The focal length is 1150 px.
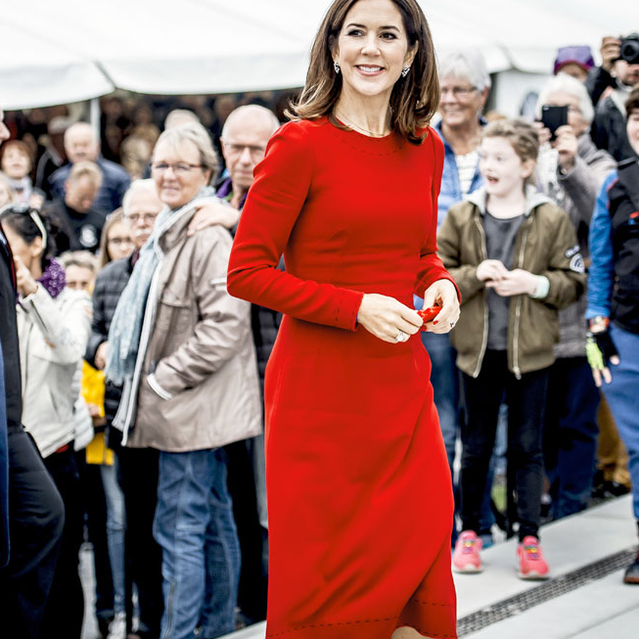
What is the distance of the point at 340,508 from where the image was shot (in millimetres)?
2927

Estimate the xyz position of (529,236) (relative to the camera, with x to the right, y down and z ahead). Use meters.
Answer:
(0.96, -0.38, 5.23)

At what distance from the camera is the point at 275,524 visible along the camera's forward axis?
2.97 m

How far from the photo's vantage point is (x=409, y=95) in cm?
303

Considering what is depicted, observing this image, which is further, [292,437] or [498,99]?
[498,99]

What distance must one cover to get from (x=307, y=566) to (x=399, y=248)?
33.5 inches

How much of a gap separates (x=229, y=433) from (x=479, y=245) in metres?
1.50

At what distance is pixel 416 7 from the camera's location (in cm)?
301

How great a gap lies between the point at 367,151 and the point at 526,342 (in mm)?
2367

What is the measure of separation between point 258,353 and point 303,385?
6.78 ft

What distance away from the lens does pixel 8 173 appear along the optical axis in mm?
9136

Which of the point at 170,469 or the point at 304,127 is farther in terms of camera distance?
the point at 170,469

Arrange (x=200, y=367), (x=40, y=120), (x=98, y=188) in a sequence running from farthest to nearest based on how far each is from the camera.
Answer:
(x=40, y=120) → (x=98, y=188) → (x=200, y=367)

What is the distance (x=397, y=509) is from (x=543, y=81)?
781 centimetres

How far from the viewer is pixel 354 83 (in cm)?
292

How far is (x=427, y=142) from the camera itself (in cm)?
310

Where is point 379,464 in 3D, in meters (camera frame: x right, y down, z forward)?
(0.15, 0.37, 2.94)

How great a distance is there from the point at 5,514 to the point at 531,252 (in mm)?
2856

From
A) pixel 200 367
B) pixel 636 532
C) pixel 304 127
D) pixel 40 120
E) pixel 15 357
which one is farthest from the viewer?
pixel 40 120

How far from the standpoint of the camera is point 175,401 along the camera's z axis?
4644mm

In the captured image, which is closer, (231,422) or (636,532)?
(231,422)

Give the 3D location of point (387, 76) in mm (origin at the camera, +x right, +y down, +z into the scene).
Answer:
(176, -622, 2940)

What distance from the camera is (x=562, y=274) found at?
5.21 m
